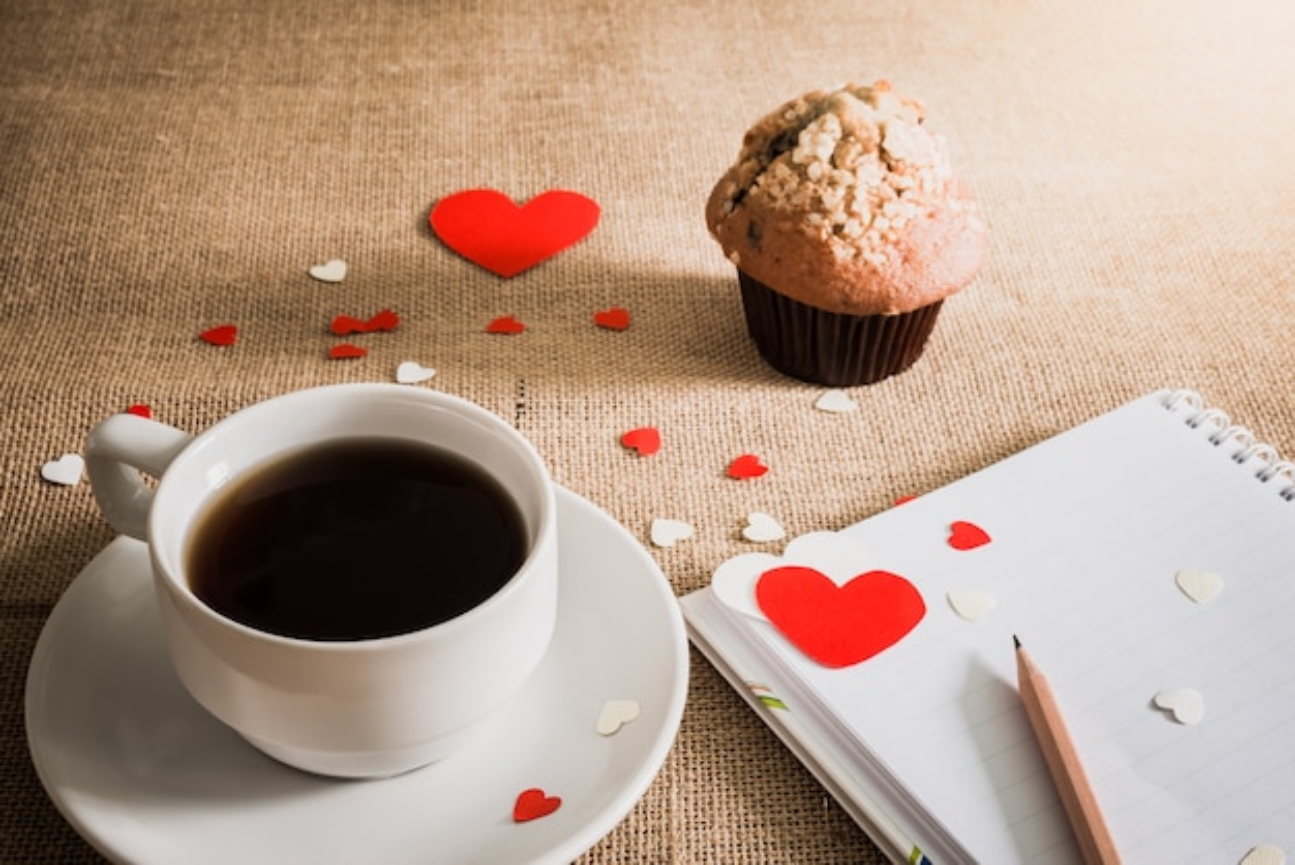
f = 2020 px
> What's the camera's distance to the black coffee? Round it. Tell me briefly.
Roughly 42 centimetres.
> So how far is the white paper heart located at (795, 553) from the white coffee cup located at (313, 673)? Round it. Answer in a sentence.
I'd say 14 centimetres.
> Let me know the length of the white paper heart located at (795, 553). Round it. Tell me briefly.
Around 4 centimetres long.
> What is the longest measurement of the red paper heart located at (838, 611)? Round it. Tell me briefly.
4 centimetres or so.
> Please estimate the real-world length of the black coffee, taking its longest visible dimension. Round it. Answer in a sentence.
My estimate is 7 centimetres.
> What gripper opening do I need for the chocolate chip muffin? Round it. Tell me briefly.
roughly 7 centimetres
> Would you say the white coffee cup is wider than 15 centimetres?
Nope.
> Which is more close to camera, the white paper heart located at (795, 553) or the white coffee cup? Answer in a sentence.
That's the white coffee cup.
